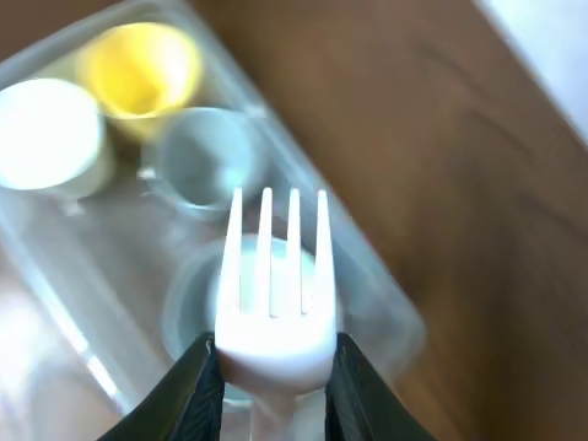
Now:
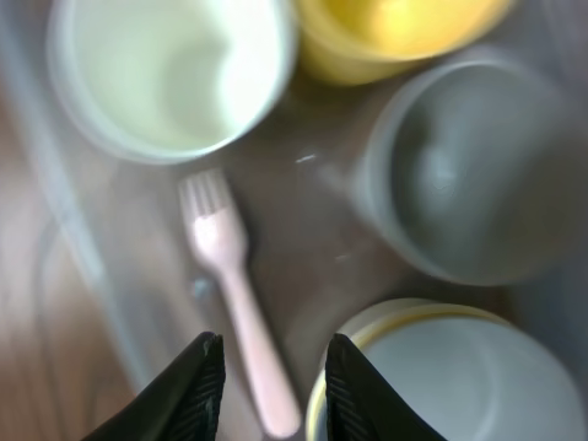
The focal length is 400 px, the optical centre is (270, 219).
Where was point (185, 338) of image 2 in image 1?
[99, 326]
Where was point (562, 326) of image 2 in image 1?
[345, 253]
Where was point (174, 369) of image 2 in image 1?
on the gripper
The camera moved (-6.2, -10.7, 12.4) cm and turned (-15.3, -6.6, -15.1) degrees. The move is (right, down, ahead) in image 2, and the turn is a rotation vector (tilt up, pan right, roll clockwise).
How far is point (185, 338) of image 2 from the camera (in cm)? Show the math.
Match in image 1: (99, 326)
Lens distortion: small
Corrected for the turn = (99, 326) rotated by (15.3, 6.6, 15.1) degrees = (147, 177)
Shift in y = 177 − 338 = -161 px
Pixels from centre = 177 − 219 = -42 px
Depth = (focal length × move down − pixels from centre × move ahead) ÷ shift = (400 × (-10.7) − (-42) × 12.4) ÷ (-161) = (-4280 − (-520.8)) ÷ (-161) = -3759.2 ÷ (-161) = 23.3 cm
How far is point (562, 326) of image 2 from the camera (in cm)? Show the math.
Match in image 1: (345, 253)
Lens distortion: small
Corrected for the turn = (345, 253) rotated by (15.3, 6.6, 15.1) degrees = (397, 171)
Shift in x = 397 − 562 = -165 px
Pixels from centre = 397 − 270 = 127 px
Depth = (focal length × move right − pixels from centre × move ahead) ÷ shift = (400 × (-6.2) − 127 × 12.4) ÷ (-165) = (-2480 − 1574.8) ÷ (-165) = -4054.8 ÷ (-165) = 24.6 cm
